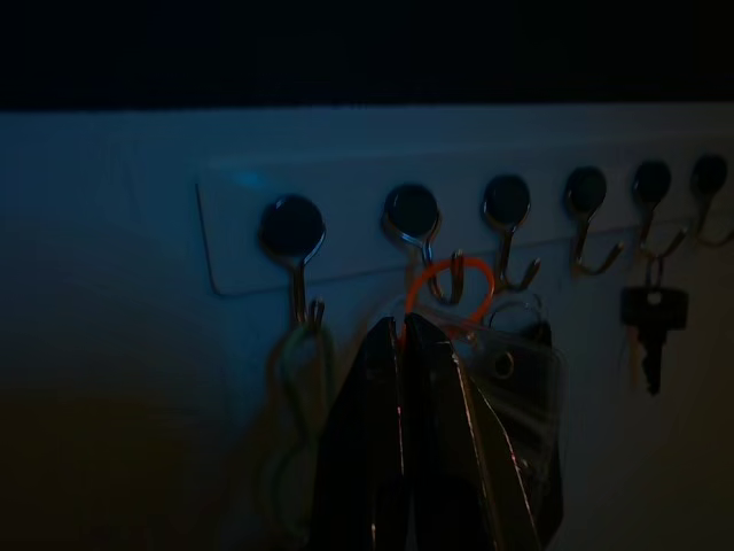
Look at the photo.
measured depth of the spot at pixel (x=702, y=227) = 21.7 centimetres.
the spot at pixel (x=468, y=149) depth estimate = 15.7 centimetres.
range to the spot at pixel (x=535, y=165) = 17.0 centimetres.
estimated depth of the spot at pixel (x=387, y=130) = 14.4 centimetres.
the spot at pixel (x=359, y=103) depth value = 13.9 centimetres.
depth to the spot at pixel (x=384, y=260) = 14.7 centimetres.
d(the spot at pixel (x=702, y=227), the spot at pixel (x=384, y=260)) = 17.0 centimetres.
